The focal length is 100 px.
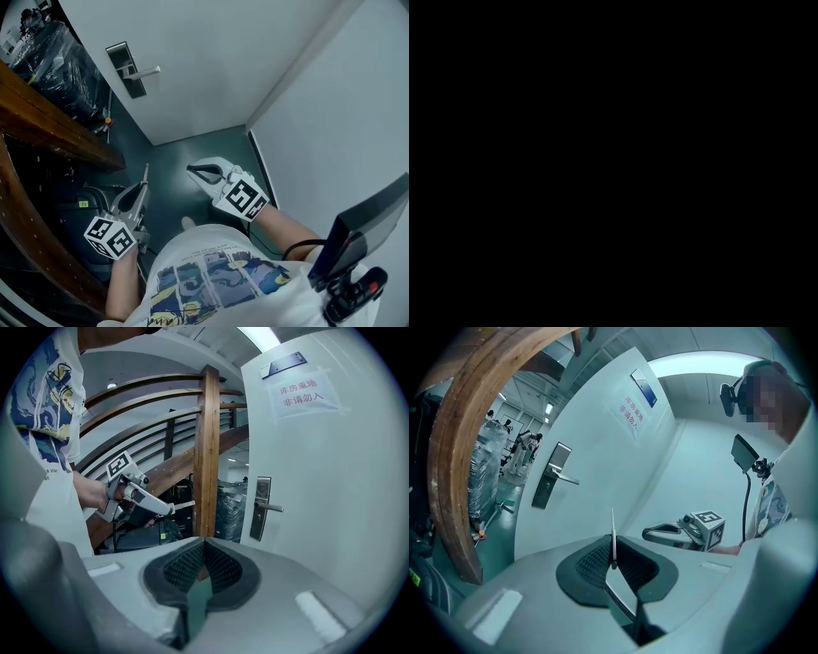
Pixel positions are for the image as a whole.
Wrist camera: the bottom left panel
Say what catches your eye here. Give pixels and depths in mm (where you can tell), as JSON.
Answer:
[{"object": "wooden post", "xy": [207, 454], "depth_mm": 675}, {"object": "paper sign", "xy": [303, 394]}]

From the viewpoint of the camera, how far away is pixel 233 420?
2.712 metres

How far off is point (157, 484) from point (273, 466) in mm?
680

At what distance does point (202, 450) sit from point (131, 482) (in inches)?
22.44

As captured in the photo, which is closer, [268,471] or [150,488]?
[268,471]

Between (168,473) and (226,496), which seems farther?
(226,496)

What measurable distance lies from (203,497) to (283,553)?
1.887ft

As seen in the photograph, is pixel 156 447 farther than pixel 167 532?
Yes

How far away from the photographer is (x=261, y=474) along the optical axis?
1.380 ft

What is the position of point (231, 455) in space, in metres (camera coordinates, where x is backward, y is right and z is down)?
(-3.071, 0.890, -1.148)

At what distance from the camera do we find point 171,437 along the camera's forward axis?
5.636 ft

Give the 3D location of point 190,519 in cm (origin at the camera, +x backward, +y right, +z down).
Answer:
(-124.8, -20.0, 39.7)

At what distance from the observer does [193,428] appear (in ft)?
6.570

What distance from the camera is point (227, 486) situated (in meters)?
1.142

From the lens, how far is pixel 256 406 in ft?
1.287

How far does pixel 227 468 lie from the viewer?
3.087 metres

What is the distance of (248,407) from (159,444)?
1.709 m

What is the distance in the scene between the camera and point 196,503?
75.9 centimetres
